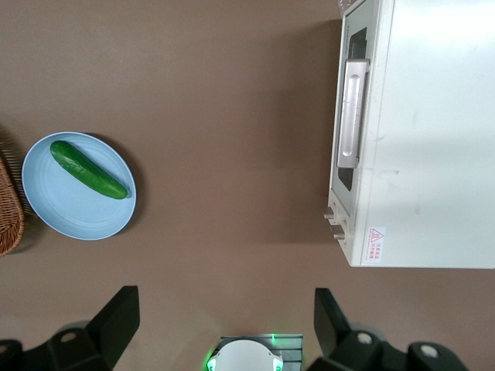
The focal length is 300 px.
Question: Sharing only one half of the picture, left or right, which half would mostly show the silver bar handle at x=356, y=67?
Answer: right

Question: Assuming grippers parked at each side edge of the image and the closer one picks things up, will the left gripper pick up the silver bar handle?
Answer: no

